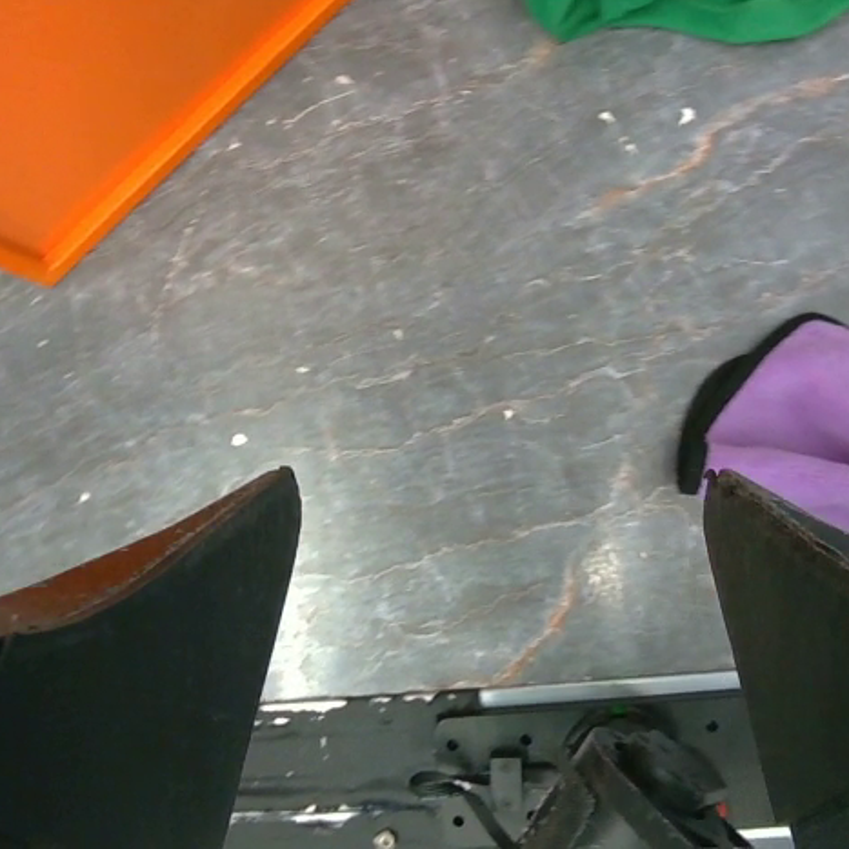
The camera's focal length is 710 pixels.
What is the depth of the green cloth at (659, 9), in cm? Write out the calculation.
Real size ≈ 18.3 cm
Endpoints: (531, 9), (846, 9)
Size in pixels = 846 - 531 = 315 px
Depth = focal length · real size / size in pixels = 710 · 18.3 / 315 = 41.2 cm
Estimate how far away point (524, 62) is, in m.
0.424
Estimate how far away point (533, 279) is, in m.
0.413
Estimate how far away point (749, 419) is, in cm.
38.7
